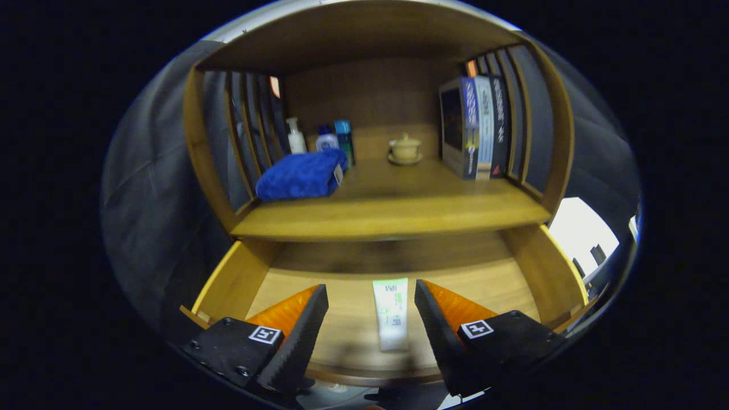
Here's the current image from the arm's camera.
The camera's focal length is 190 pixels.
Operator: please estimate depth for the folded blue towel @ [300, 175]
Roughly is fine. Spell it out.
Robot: thirty-two centimetres
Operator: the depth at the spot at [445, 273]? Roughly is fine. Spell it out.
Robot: twenty-nine centimetres
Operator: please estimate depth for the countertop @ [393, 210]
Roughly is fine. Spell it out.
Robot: twenty-seven centimetres
